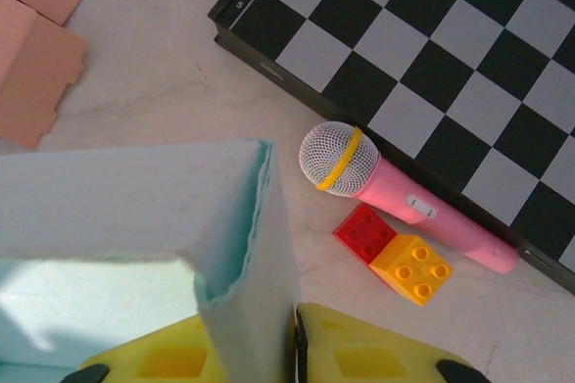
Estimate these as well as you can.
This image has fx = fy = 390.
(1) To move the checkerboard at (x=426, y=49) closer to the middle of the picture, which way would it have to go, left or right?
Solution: left
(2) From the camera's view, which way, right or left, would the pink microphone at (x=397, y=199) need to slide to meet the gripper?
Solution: left
